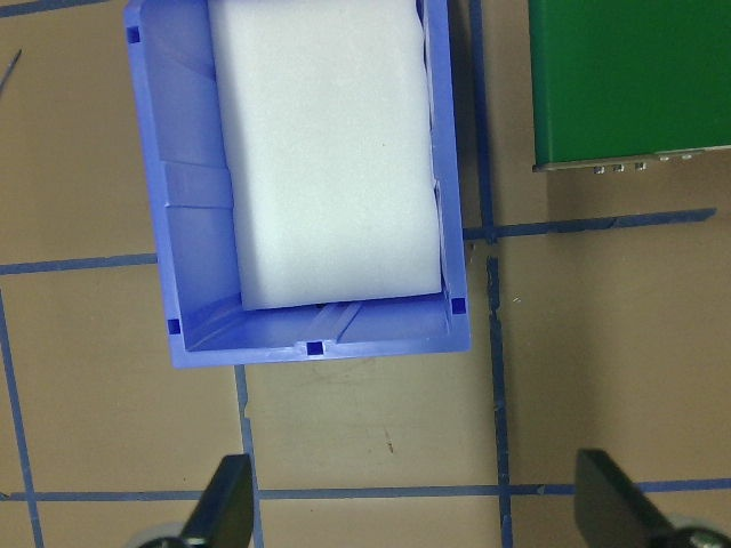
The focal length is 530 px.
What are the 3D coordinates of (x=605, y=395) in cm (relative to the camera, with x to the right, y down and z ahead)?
(20.7, 10.6, 46.4)

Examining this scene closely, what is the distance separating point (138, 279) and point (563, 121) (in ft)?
1.307

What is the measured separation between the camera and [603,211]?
1.452 feet

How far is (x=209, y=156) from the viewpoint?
416mm

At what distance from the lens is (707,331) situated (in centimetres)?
44.5

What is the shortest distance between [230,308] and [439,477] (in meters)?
0.249

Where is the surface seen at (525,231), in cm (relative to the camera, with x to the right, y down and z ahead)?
(13.4, -3.7, 45.3)

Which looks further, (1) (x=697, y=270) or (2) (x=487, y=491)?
(2) (x=487, y=491)

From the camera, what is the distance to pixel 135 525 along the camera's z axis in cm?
54.5

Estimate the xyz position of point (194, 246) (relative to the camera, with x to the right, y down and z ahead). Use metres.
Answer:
(-0.127, -0.021, 0.384)

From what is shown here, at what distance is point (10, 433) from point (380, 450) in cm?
38.9

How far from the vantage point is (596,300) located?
453 millimetres

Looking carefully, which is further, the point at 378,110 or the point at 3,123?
the point at 3,123

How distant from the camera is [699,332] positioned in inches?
17.57

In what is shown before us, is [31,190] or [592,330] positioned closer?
[592,330]

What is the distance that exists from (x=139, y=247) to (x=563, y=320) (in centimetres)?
39.4

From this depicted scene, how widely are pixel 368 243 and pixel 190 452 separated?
0.927ft

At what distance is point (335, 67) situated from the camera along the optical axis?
0.426 meters

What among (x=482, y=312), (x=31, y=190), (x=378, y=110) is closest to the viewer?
(x=378, y=110)

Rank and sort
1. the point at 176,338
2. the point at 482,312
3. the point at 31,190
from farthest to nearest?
the point at 31,190, the point at 482,312, the point at 176,338

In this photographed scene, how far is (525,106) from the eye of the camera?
17.29 inches

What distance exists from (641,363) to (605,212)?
135mm

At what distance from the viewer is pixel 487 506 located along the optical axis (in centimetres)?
49.2
